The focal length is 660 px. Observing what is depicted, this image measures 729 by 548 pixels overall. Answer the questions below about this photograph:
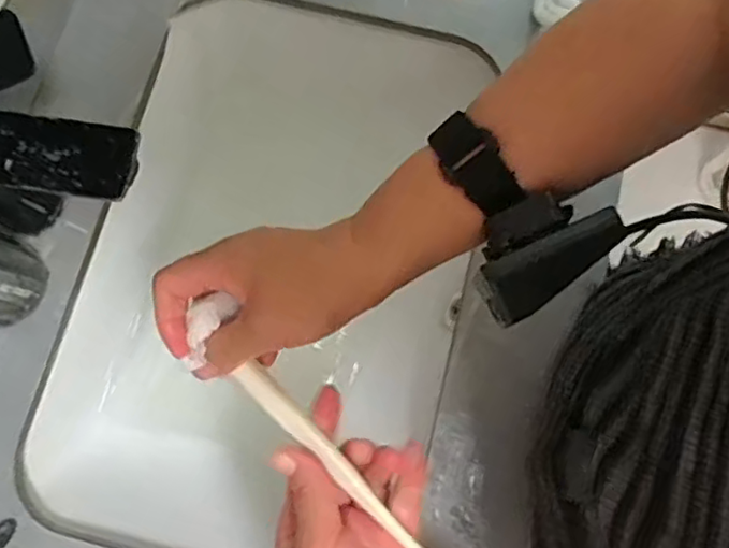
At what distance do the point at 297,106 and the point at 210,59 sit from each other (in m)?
0.083

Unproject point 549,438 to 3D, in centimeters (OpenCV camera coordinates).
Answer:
(10.7, 9.4, 39.1)

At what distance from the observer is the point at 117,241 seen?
579 millimetres

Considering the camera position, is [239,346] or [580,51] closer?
[580,51]

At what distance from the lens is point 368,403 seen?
50.4 cm

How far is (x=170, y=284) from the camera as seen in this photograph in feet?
1.167

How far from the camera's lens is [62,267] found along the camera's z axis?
0.524 m

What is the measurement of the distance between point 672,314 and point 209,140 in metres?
0.407

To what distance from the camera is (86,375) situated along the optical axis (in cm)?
56.1

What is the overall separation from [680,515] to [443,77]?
1.261ft

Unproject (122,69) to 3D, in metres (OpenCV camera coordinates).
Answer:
(-0.210, -0.179, 0.572)

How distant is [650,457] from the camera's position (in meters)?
0.293

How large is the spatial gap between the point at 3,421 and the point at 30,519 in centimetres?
7.0

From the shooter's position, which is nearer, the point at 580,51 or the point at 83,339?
the point at 580,51

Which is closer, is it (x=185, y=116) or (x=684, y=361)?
(x=684, y=361)

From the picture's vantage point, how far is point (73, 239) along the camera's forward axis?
52.6cm

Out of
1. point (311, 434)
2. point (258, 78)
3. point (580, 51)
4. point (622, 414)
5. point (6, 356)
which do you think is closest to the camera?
point (580, 51)

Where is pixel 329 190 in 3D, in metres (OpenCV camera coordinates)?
(-0.032, -0.077, 0.600)

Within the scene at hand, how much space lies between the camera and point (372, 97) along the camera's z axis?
22.15 inches

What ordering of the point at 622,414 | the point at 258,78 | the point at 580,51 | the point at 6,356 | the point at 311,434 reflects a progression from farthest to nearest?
1. the point at 258,78
2. the point at 6,356
3. the point at 311,434
4. the point at 622,414
5. the point at 580,51

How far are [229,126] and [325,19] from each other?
4.95 inches

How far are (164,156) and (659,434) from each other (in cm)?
45.1

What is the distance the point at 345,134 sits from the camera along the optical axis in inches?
22.84
